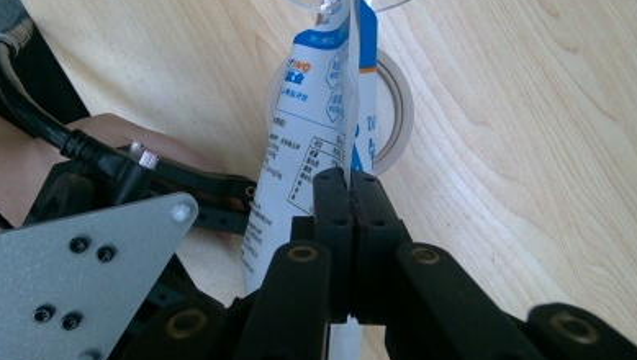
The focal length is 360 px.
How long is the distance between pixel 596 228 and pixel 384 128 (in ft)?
0.762

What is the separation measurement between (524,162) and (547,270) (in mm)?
92

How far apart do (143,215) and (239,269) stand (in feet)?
0.594

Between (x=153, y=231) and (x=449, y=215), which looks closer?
(x=153, y=231)

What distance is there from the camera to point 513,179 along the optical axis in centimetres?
29.1

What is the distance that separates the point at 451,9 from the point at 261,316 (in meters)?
0.303

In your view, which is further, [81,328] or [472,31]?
[472,31]

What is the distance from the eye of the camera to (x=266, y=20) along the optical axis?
0.277 meters

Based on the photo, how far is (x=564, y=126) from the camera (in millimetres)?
294

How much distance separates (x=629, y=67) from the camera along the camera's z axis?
29.8 cm

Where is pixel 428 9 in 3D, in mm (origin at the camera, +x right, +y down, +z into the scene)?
(87, -136, 286)

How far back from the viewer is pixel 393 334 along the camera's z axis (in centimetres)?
7.7

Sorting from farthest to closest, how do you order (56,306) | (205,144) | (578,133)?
(578,133)
(205,144)
(56,306)

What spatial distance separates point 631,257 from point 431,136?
0.652 feet

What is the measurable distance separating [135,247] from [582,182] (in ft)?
1.093

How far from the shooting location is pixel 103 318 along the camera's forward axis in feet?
0.337

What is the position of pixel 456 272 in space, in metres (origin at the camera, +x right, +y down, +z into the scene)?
(0.026, 0.018, 0.068)

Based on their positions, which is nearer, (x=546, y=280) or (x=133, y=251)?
(x=133, y=251)

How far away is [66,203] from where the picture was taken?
0.107 meters

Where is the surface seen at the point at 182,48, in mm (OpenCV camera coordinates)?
(-104, -101, 272)

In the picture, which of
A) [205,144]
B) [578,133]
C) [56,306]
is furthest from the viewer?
[578,133]

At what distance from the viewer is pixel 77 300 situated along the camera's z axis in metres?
0.099

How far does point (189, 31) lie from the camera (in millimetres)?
273
